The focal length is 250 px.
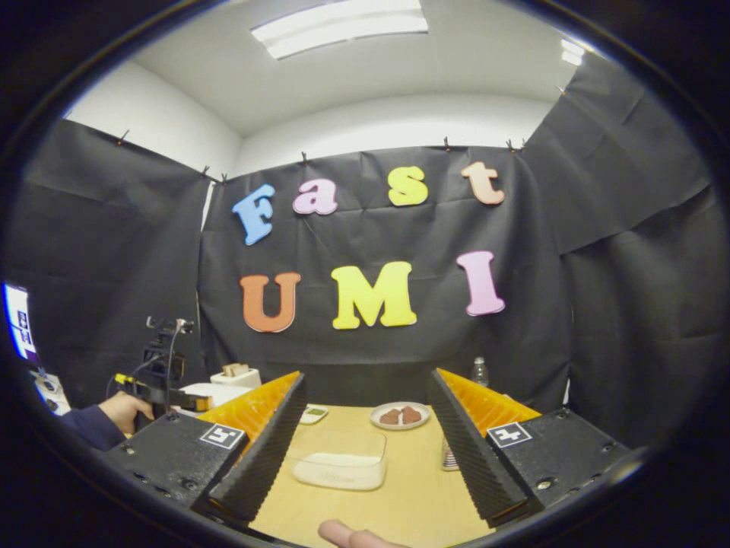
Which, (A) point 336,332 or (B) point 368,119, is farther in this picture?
(B) point 368,119

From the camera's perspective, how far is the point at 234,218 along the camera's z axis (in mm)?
1174

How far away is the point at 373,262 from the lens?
3.599 ft

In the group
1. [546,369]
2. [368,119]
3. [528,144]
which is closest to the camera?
[546,369]

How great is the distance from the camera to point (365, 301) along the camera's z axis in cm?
105.2

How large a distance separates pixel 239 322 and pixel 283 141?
2.021 m

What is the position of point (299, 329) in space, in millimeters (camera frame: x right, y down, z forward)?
(-296, 284, 1039)

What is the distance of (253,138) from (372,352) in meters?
2.729

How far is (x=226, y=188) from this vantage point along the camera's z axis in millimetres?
1231

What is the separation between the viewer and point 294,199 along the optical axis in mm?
1197

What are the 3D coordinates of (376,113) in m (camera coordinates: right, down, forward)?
(0.104, -1.770, 1.879)

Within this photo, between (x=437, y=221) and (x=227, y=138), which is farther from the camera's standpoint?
(x=227, y=138)

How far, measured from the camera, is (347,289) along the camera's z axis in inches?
42.38

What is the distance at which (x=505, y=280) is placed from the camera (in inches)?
37.07

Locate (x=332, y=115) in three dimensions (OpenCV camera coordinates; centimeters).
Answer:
(-33.5, -186.1, 198.9)

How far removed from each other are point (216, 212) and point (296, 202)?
50.6cm

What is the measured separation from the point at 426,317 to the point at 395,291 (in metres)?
0.185

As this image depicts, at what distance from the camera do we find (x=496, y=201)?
1038 millimetres

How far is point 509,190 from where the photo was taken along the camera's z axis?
1.031m

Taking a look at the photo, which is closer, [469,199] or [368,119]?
[469,199]

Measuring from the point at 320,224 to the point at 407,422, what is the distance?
1.037 m

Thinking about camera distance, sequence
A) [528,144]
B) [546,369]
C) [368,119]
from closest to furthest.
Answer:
[546,369] → [528,144] → [368,119]

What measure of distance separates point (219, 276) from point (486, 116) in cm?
262.9
